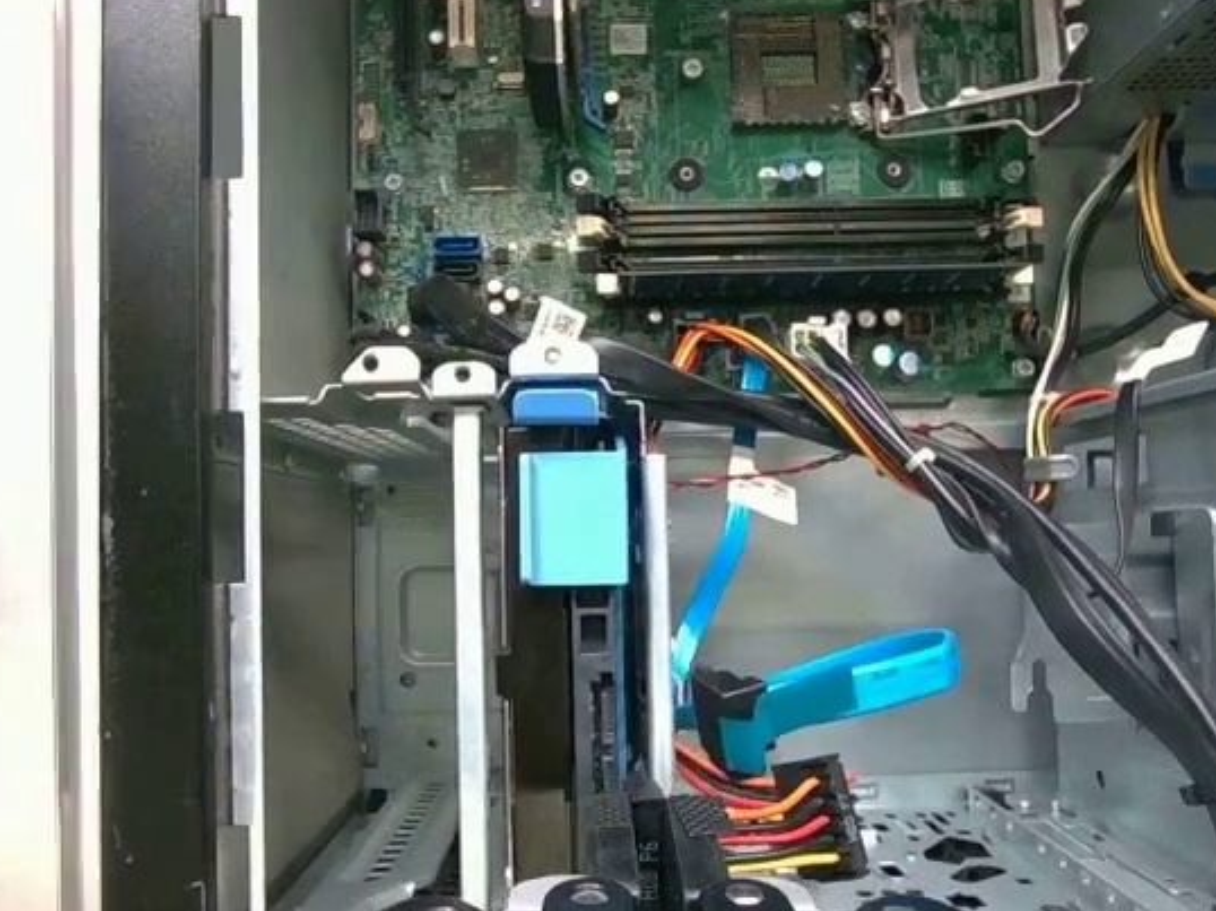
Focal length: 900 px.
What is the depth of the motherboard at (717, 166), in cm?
32.2
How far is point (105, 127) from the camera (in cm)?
16.2
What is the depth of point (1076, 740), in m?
0.30
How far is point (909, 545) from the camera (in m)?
0.33
